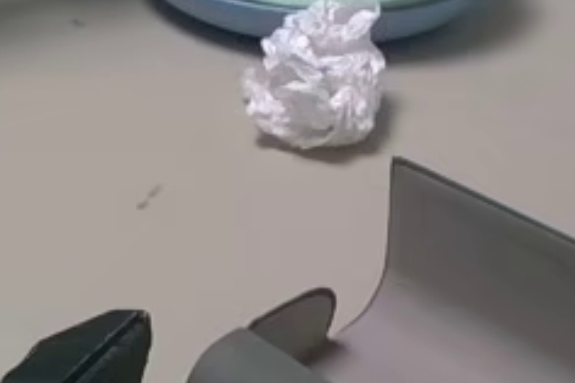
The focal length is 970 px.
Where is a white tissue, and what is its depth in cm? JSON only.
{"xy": [315, 91], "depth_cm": 37.0}
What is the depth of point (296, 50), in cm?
39.0
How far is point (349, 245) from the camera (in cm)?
33.0
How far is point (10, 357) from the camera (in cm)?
27.0
